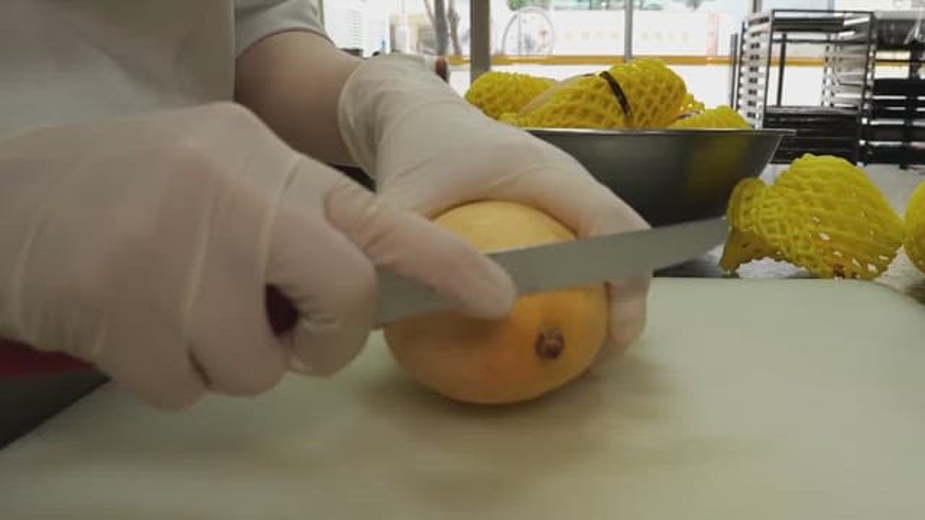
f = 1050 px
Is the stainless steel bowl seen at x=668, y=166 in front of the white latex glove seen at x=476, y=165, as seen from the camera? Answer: no
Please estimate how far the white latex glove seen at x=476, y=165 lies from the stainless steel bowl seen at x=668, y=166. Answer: Roughly 251 millimetres in a straight line.
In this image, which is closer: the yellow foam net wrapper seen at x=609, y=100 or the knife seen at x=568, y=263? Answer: That would be the knife.
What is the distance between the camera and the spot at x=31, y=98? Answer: It's about 510 millimetres away.
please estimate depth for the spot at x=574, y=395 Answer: Around 566 millimetres.
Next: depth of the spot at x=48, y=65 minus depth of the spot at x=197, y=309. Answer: The spot at x=48, y=65 sits 124 millimetres further back.
